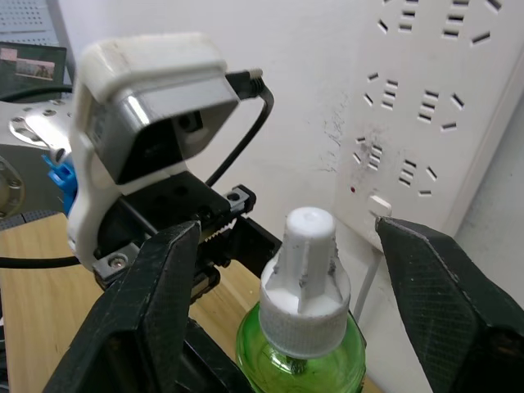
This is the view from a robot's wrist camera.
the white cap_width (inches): 1
